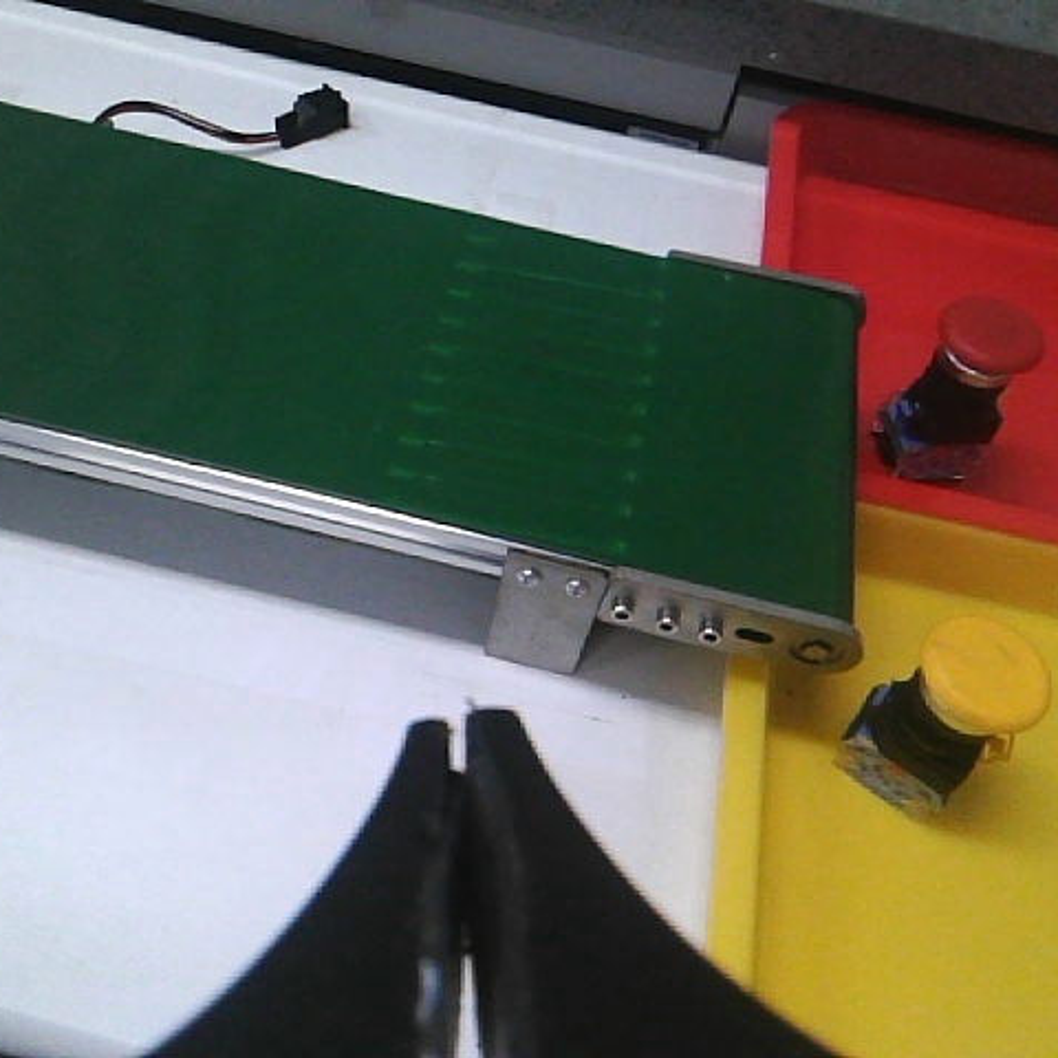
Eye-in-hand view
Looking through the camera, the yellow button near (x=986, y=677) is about 31.8 centimetres away.
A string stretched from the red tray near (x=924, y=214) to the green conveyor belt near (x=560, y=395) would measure 29.4 centimetres.
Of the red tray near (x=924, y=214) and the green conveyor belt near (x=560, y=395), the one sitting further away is the red tray.
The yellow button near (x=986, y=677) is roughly 3.6 centimetres across.
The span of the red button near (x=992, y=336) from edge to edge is 3.7 centimetres.
